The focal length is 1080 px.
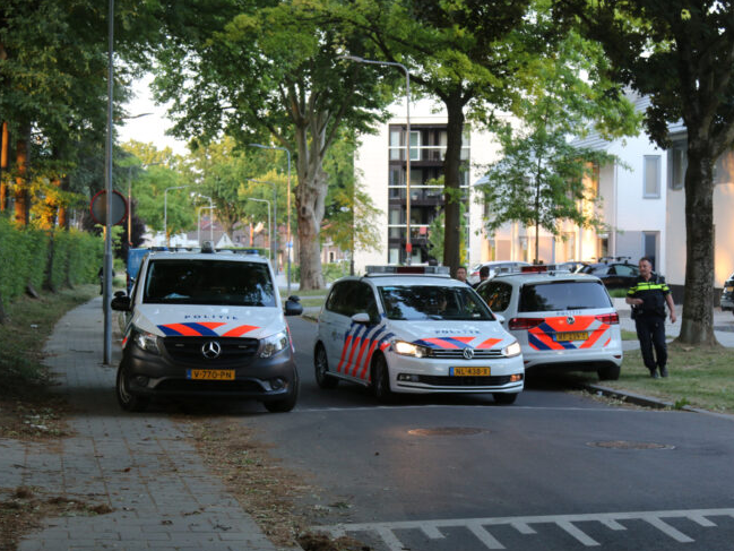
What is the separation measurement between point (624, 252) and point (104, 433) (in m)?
45.1

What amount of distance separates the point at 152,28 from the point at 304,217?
93.7ft

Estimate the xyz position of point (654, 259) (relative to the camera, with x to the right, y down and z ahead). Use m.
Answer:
(13.94, -0.77, 52.80)

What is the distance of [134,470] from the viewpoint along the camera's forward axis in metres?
9.04

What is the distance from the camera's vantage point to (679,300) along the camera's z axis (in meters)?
42.2

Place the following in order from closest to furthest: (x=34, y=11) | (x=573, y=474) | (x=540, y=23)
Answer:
(x=573, y=474) < (x=34, y=11) < (x=540, y=23)

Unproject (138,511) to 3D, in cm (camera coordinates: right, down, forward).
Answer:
(-154, 160, 730)

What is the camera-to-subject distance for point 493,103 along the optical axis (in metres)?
30.4

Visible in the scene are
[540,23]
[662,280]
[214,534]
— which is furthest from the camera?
[540,23]

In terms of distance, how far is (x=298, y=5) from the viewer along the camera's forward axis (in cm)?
3163

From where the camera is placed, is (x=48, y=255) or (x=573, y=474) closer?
(x=573, y=474)

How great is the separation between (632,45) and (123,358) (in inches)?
541

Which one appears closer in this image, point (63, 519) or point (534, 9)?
point (63, 519)

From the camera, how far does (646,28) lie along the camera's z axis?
73.9ft

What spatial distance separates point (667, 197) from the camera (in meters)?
42.7

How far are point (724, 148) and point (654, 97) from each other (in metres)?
2.66

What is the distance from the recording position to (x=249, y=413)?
44.2 ft

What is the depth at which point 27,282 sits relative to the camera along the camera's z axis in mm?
35890

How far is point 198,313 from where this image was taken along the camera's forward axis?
13.1m

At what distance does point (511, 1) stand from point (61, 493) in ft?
53.1

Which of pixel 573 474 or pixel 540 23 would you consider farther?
pixel 540 23

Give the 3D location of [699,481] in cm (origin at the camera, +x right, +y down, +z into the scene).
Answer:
(270, 167, 882)

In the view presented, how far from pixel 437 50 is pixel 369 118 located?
20.1 meters
